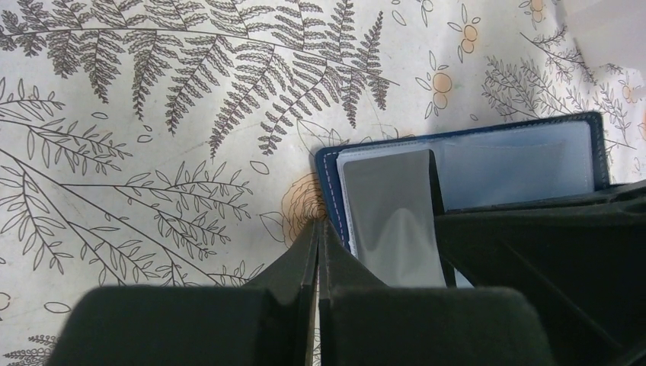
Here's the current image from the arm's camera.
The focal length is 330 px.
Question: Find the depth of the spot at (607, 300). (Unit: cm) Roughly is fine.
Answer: 11 centimeters

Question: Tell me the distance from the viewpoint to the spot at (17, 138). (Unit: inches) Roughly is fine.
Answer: 4 inches

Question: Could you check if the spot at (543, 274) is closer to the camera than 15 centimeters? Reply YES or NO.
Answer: YES

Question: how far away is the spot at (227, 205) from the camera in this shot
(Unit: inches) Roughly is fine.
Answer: 5 inches

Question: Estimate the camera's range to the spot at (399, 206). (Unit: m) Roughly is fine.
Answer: 0.16 meters

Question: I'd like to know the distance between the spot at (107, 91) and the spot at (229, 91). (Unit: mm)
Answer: 45 millimeters

